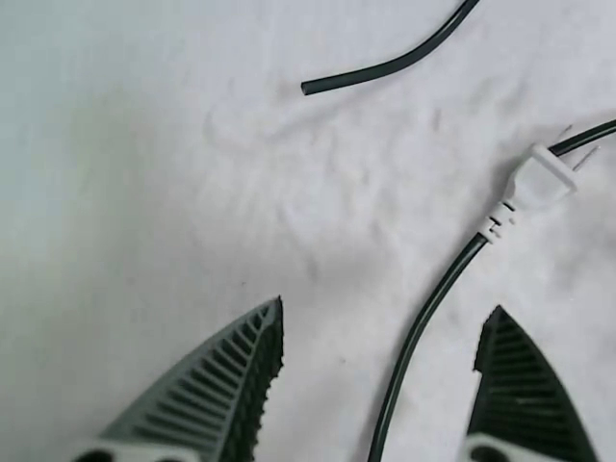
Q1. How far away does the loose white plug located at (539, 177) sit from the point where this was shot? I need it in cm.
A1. 15.8 cm

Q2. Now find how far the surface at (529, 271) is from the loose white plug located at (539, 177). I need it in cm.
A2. 3.5 cm

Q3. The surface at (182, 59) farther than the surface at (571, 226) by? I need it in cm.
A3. 3.2 cm

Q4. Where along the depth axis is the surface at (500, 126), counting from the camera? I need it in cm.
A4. 17.3 cm

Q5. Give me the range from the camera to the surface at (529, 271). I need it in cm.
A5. 16.2 cm

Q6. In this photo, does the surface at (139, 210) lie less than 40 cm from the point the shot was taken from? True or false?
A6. true

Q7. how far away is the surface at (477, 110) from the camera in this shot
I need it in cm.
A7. 17.5 cm

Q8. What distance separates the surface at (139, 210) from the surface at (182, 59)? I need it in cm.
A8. 7.1 cm

